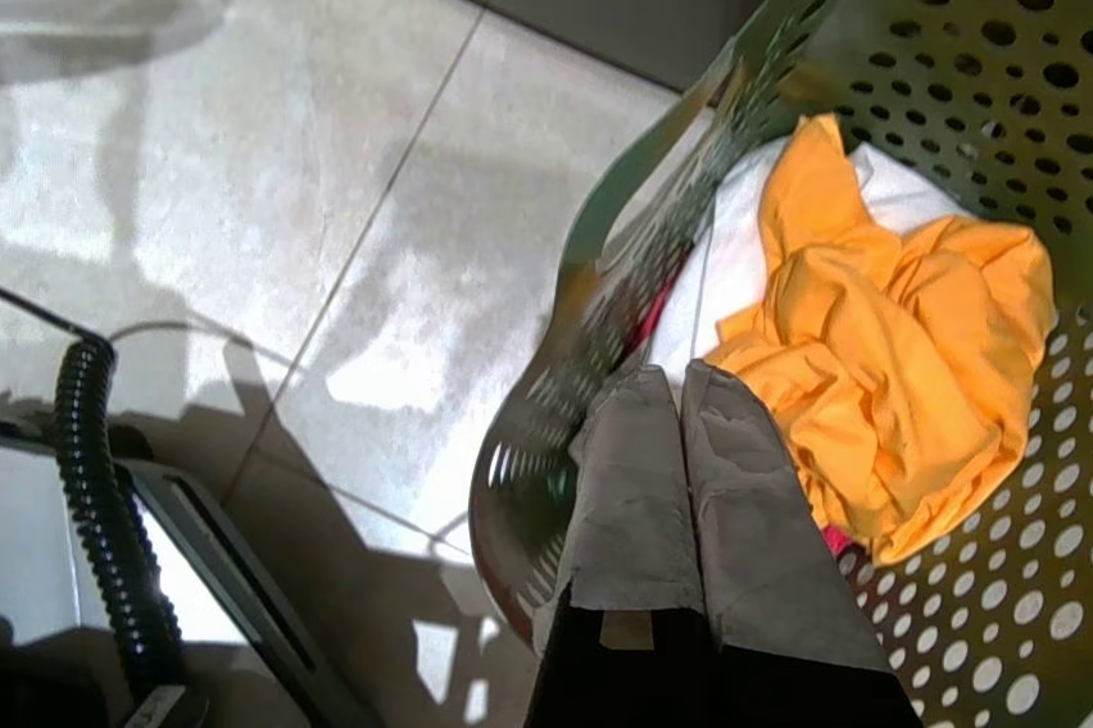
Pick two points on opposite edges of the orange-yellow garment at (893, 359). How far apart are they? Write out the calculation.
True size ≈ 17.5 cm
Opposite edges: (766, 287), (1027, 436)
Size in the image = √((1027 − 766)² + (436 − 287)²) = 301 px
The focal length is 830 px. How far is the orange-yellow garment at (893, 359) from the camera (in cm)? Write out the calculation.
Distance = focal length × true size ÷ size in the image = 830 × 17.5 ÷ 301 = 48.3 cm
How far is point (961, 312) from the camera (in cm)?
47.5
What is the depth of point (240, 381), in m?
0.616
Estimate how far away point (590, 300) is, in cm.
34.3
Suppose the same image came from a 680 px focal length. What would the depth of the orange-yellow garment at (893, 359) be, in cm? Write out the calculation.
Distance = focal length × true size ÷ size in the image = 680 × 17.5 ÷ 301 = 39.5 cm
